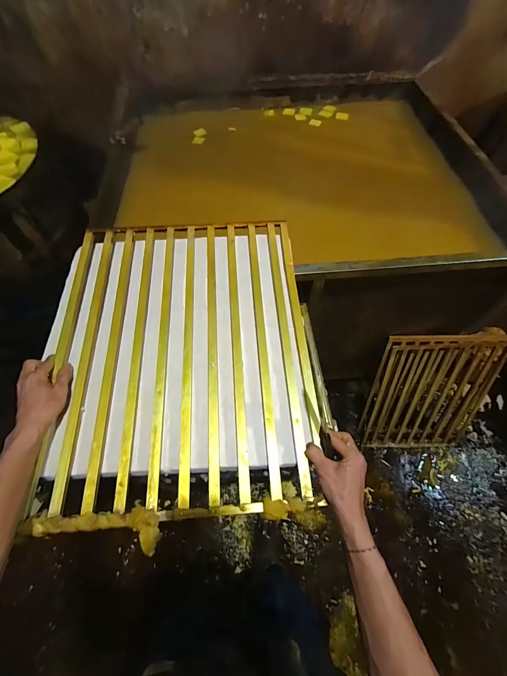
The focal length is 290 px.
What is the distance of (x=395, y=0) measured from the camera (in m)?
1.058

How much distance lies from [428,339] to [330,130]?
37.03 inches

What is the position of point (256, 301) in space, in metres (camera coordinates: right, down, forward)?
(0.006, -0.076, 0.602)

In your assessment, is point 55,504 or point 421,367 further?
point 421,367

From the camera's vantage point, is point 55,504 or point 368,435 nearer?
point 55,504

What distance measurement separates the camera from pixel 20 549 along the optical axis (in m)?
1.135

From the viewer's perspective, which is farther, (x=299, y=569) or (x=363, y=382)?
(x=363, y=382)

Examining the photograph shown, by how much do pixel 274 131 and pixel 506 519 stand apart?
6.260 ft

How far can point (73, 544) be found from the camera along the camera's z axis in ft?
3.941

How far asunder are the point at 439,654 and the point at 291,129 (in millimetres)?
2085

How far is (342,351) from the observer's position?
106.9 centimetres

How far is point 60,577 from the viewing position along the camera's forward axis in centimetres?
115.2

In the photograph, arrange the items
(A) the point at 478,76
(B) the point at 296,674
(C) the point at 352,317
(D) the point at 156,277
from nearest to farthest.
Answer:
(B) the point at 296,674
(D) the point at 156,277
(C) the point at 352,317
(A) the point at 478,76

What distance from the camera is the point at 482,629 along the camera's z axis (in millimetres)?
1056

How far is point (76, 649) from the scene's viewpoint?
1058 mm

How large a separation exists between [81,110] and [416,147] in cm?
139.6

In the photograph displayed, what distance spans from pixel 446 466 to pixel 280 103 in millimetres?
1823

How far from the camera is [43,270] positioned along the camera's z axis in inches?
37.56

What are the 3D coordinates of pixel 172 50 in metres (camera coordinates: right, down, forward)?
(-0.320, -1.131, 1.139)

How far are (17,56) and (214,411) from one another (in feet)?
5.292

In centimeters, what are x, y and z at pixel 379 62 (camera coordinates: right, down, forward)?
(52.5, -115.1, 120.7)

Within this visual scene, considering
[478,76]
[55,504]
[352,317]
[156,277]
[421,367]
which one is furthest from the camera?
[478,76]

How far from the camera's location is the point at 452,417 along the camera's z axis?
1.303m
